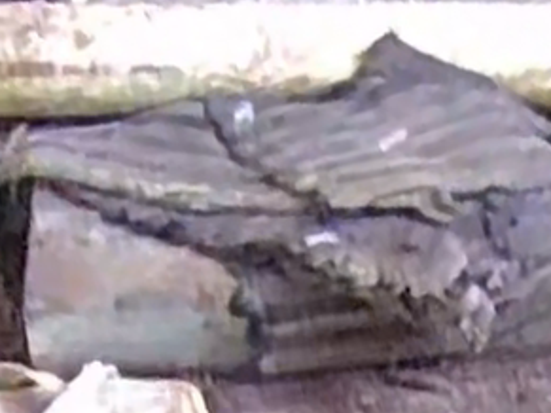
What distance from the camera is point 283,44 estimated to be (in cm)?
105.6

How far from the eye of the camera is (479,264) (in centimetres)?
86.8

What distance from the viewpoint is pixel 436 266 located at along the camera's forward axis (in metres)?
0.866

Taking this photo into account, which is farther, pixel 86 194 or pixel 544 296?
pixel 86 194

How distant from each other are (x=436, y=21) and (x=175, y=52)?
21.2cm

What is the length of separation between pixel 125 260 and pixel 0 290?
5.50 inches

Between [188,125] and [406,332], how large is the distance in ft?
0.804

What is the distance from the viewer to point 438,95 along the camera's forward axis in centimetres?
103.3

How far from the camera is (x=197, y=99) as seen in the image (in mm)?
1027

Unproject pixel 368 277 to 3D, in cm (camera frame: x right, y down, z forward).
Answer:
(5.9, 4.6, 86.0)

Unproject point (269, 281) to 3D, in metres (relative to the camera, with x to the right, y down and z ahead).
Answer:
(-0.004, 0.049, 0.869)

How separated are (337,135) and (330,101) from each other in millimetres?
56

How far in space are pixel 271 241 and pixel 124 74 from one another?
0.228 metres

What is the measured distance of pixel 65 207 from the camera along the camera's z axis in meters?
0.955

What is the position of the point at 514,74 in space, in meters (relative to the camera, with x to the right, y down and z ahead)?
(0.181, -0.100, 1.043)

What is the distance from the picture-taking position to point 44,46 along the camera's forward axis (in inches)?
40.51

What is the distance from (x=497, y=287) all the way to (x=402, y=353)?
78 mm

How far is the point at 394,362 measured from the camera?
893 mm

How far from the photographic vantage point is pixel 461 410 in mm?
876

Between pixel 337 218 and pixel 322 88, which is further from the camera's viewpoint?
pixel 322 88
